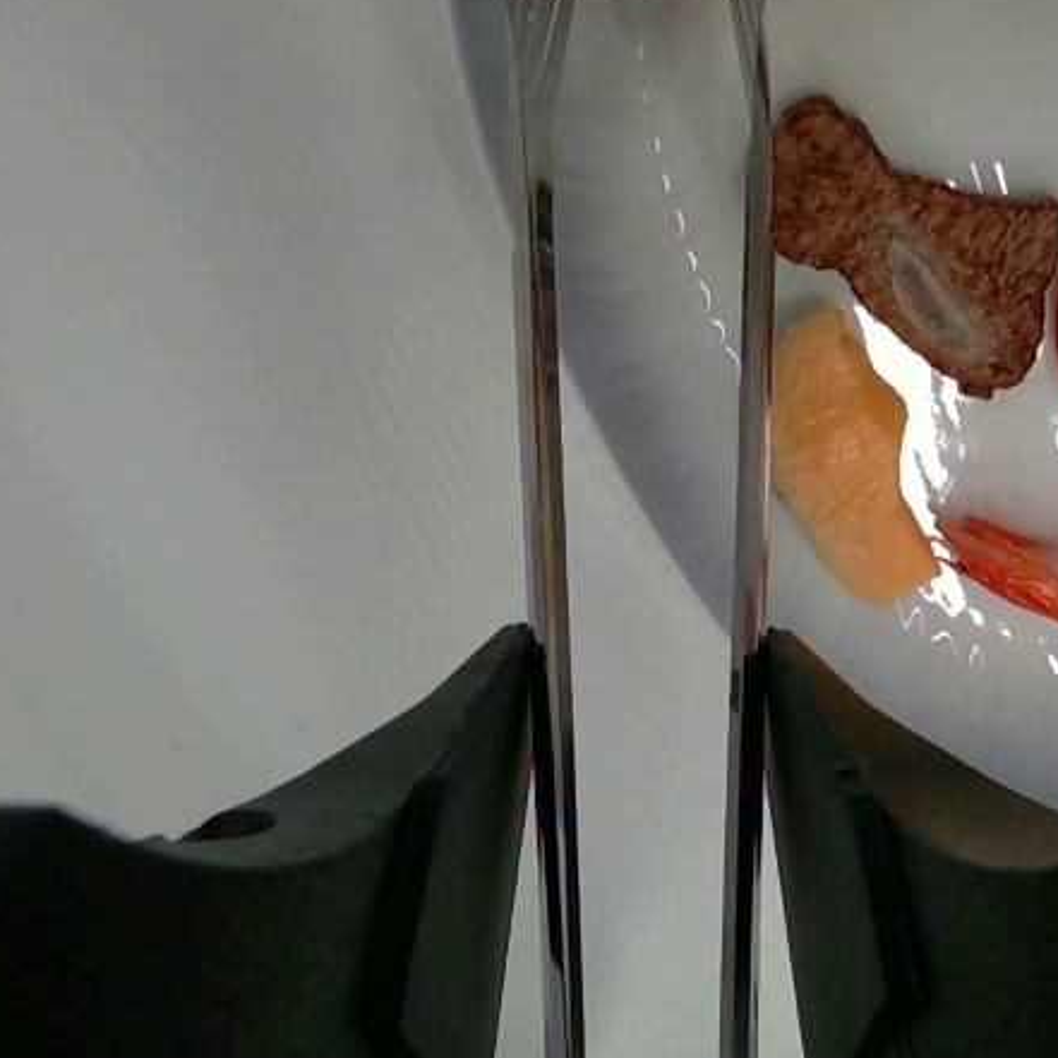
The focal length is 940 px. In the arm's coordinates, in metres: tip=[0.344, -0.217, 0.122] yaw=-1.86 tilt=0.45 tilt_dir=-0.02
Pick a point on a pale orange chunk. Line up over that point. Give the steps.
Pale orange chunk: pixel (840, 418)
Spot straight below the gripper: (707, 452)
Gap right in the picture: about 0.032 m
Gap up in the picture: about 0.011 m
Picture right, in the arm's axes = (cos(yaw), sin(yaw)) = (cos(-1.86), sin(-1.86)) = (-0.285, -0.958)
Picture up, in the arm's axes = (-sin(yaw), cos(yaw)) = (0.958, -0.285)
Move = gap right * picture right + gap up * picture up = 0.032 * (-0.285, -0.958) + 0.011 * (0.958, -0.285) = (0.001, -0.034) m
Goal = tip + move = (0.344, -0.217) + (0.001, -0.034) = (0.345, -0.251) m
Distance to move = sqrt(0.001^2 + (-0.034)^2) = 0.034 m
Lined up already (within 0.02 m)? 0.034 >= 0.02, so no
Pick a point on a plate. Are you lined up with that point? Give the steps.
Plate: pixel (1016, 70)
Spot straight below the gripper: (707, 452)
Gap right in the picture: about 0.063 m
Gap up in the picture: about 0.088 m
Picture right, in the arm's axes = (cos(yaw), sin(yaw)) = (cos(-1.86), sin(-1.86)) = (-0.285, -0.958)
Picture up, in the arm's axes = (-sin(yaw), cos(yaw)) = (0.958, -0.285)
Move = gap right * picture right + gap up * picture up = 0.063 * (-0.285, -0.958) + 0.088 * (0.958, -0.285) = (0.066, -0.085) m
Goal = tip + move = (0.344, -0.217) + (0.066, -0.085) = (0.410, -0.302) m
Distance to move = sqrt(0.066^2 + (-0.085)^2) = 0.108 m
Lined up (within 0.02 m)? 0.108 >= 0.02, so no
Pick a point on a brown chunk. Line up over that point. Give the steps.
Brown chunk: pixel (953, 267)
Spot straight below the gripper: (707, 452)
Gap right in the picture: about 0.055 m
Gap up in the picture: about 0.047 m
Picture right, in the arm's axes = (cos(yaw), sin(yaw)) = (cos(-1.86), sin(-1.86)) = (-0.285, -0.958)
Picture up, in the arm's axes = (-sin(yaw), cos(yaw)) = (0.958, -0.285)
Move = gap right * picture right + gap up * picture up = 0.055 * (-0.285, -0.958) + 0.047 * (0.958, -0.285) = (0.029, -0.066) m
Goal = tip + move = (0.344, -0.217) + (0.029, -0.066) = (0.373, -0.283) m
Distance to move = sqrt(0.029^2 + (-0.066)^2) = 0.072 m
Lined up already (within 0.02 m)? 0.072 >= 0.02, so no
